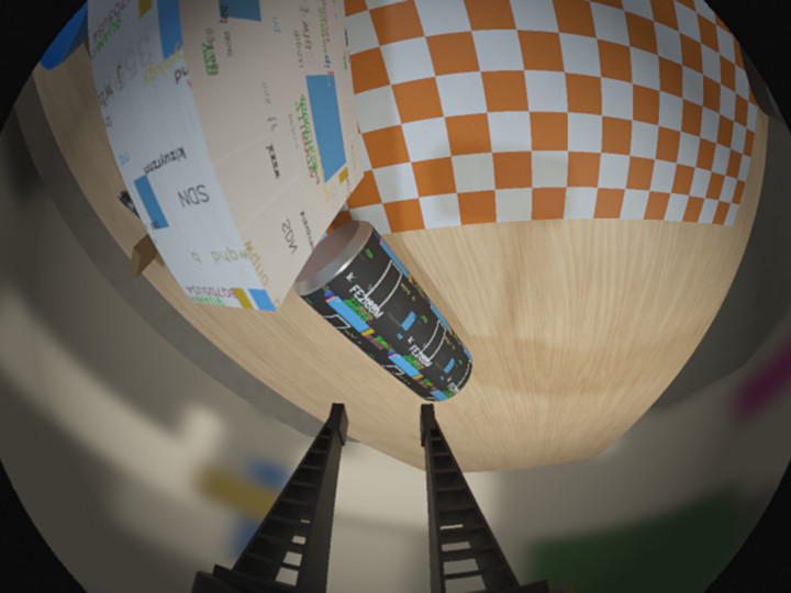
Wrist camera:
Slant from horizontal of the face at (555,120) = 0°
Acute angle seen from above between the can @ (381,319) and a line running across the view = 56°
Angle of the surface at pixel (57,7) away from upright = 41°
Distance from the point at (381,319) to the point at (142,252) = 22 cm
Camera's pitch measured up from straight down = 46°
